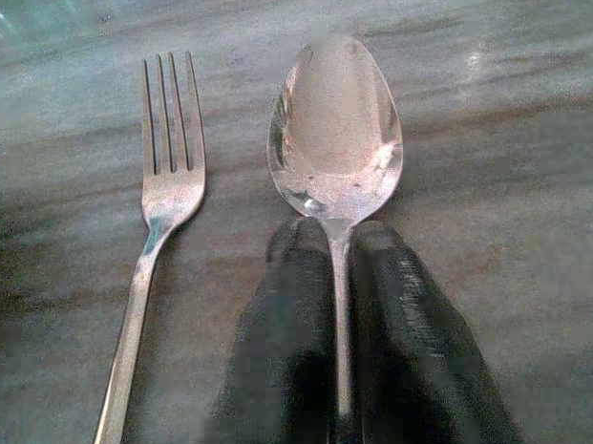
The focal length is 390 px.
The spot at pixel (306,157) closer than 2 in to the lens?

no

depth of the spot at pixel (419,258)
Answer in inches. Just the number.

3.3

does the spot at pixel (310,205) exceed 2 in in distance from the camera

yes

i need the depth for the spot at pixel (98,353)
Answer in inches. Just the number.

3.4

